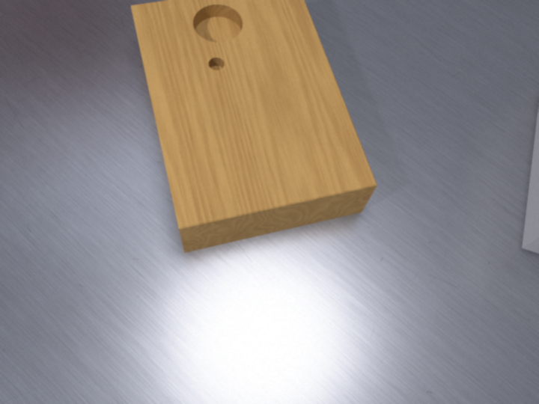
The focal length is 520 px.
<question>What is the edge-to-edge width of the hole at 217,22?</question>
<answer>1.0in</answer>
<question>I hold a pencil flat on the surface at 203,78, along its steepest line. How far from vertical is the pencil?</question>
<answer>90 degrees</answer>
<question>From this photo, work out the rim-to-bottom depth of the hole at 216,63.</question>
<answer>0.2in</answer>
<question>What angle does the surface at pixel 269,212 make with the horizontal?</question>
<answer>89 degrees</answer>
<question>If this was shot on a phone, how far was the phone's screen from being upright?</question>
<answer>65 degrees</answer>
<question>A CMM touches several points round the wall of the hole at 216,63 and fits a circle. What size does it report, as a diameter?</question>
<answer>0.3in</answer>
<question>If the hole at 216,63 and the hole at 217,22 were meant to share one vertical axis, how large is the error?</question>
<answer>1.0in</answer>
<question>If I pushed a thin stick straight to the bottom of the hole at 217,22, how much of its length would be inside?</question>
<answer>0.3in</answer>
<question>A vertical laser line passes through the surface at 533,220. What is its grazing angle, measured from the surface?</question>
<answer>0 degrees</answer>
